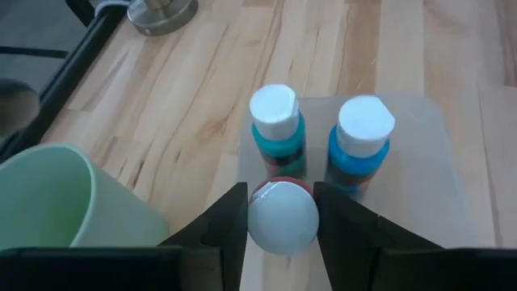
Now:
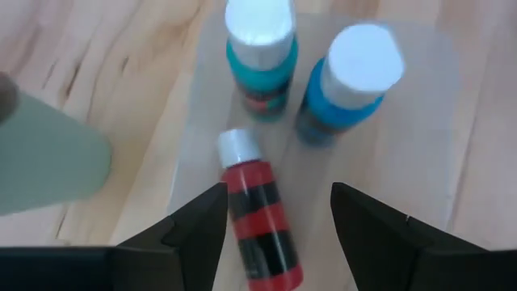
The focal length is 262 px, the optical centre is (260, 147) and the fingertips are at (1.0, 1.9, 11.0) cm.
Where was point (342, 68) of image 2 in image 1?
[350, 126]
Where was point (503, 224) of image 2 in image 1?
out of view
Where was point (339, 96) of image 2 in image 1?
[354, 148]
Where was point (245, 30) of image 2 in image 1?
[263, 113]
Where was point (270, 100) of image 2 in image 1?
[290, 164]
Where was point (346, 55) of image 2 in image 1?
[351, 117]
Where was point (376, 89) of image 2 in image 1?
[379, 136]
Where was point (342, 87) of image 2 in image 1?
[354, 140]
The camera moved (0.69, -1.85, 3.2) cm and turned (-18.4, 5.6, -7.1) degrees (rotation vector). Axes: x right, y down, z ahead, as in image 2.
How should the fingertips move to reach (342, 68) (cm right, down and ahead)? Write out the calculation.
Same point in image 1: (350, 126)
Lens distortion: small
With the camera's turn undone = (350, 126) rotated by (18.4, -5.6, 7.1) degrees = (335, 49)
Disparity in y = 49 − 68 = -19 px
Pixels from centre = 49 − 147 = -98 px
Depth = (focal length × move down − pixels from centre × move ahead) ÷ disparity = (262 × (-1.85) − (-98) × 3.2) ÷ (-19) = (-484.7 − (-313.6)) ÷ (-19) = -171.1 ÷ (-19) = 9.0 cm
Right of the camera = (x − centre x) × depth ÷ focal length = (342 − 260) × 9.0 ÷ 262 = 2.8 cm
Down from the camera = (y − centre y) × depth ÷ focal length = (68 − 147) × 9.0 ÷ 262 = -2.7 cm
Offset = (right, down, depth) − fingertips = (2.8, -2.7, 9.0) − (1.0, 1.9, 11.0) = (1.8, -4.6, -2.0) cm
Between the fingers? no
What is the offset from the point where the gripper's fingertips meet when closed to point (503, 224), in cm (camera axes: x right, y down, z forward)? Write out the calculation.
Same point in image 1: out of view, so can't triangulate
Depth ≈ 17.6 cm
Right of the camera ≈ 16.6 cm
Down from the camera ≈ 5.2 cm
Offset = (right, down, depth) − fingertips = (16.6, 5.2, 17.6) − (1.0, 1.9, 11.0) = (15.6, 3.3, 6.6) cm
Between the fingers? no
